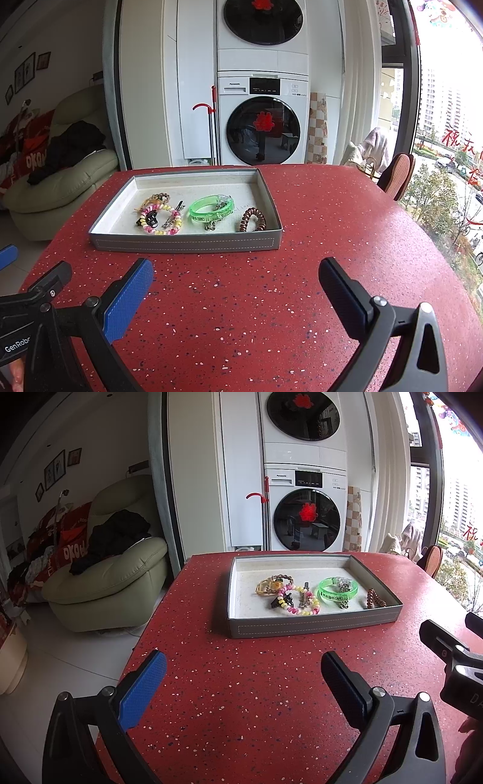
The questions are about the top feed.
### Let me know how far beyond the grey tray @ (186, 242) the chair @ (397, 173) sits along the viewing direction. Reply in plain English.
Around 0.394 m deeper.

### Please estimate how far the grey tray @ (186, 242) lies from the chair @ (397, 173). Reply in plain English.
~0.849 m

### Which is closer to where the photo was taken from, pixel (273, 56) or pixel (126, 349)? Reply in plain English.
It looks like pixel (126, 349) is nearer.

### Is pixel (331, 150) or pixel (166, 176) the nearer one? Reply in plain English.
Pixel (166, 176) is the nearer one.

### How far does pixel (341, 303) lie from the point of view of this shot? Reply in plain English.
It's about 0.070 m away.

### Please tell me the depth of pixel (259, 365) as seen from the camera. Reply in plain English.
About 0.129 m.

